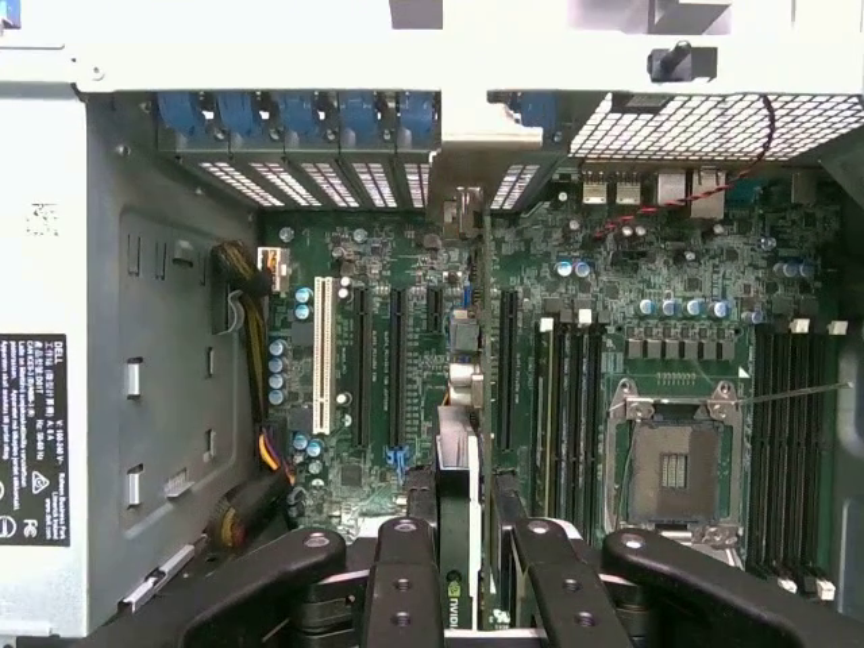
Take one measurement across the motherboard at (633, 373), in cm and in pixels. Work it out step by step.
Actual span ≈ 31.6 cm
Edges: (269, 366), (833, 377)
Span in the image = sqrt((833 - 269)^2 + (377 - 366)^2) = 564 px
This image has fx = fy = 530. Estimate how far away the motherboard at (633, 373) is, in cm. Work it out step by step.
Depth = focal length * actual span / span in the image = 530 * 31.6 / 564 = 29.7 cm
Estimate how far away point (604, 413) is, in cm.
29.7
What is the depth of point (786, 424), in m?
0.295
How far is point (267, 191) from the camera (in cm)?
25.2
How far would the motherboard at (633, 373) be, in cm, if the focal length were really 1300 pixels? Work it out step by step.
Depth = focal length * actual span / span in the image = 1300 * 31.6 / 564 = 72.8 cm
